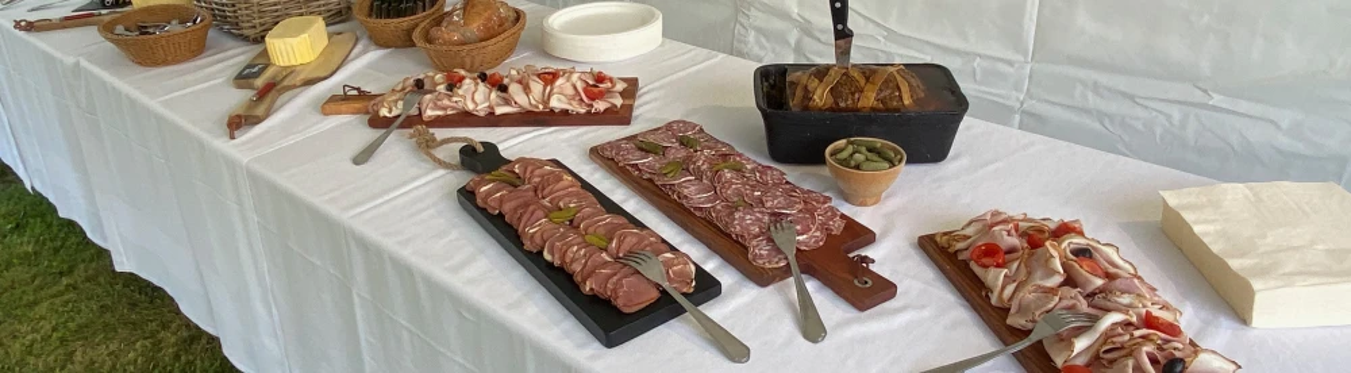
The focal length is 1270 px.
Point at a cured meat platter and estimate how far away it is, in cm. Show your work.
Pixel: (496, 118)
Edge pixels: (320, 107), (636, 99)
Size in pixels = √((636 - 320)² + (107 - 99)²) = 316 px
Real size ≈ 51.2 cm
Distance = focal length × real size / size in pixels = 1270 × 51.2 / 316 = 205.8 cm
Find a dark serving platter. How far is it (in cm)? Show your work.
Pixel: (559, 277)
Edge pixels: (460, 153), (662, 323)
Size in pixels = √((662 - 460)² + (323 - 153)²) = 264 px
Real size ≈ 31.4 cm
Distance = focal length × real size / size in pixels = 1270 × 31.4 / 264 = 151.1 cm
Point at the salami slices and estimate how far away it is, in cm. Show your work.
Pixel: (727, 188)
Edge pixels: (600, 145), (835, 234)
Size in pixels = √((835 - 600)² + (234 - 145)²) = 251 px
Real size ≈ 34.0 cm
Distance = focal length × real size / size in pixels = 1270 × 34.0 / 251 = 172.0 cm
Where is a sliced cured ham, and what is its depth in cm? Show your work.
Pixel: (580, 233)
Edge pixels: (477, 176), (691, 289)
Size in pixels = √((691 - 477)² + (289 - 176)²) = 242 px
Real size ≈ 30.6 cm
Distance = focal length × real size / size in pixels = 1270 × 30.6 / 242 = 160.6 cm
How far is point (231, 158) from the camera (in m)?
1.973
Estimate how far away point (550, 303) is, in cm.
153.9
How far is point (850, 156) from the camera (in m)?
1.726
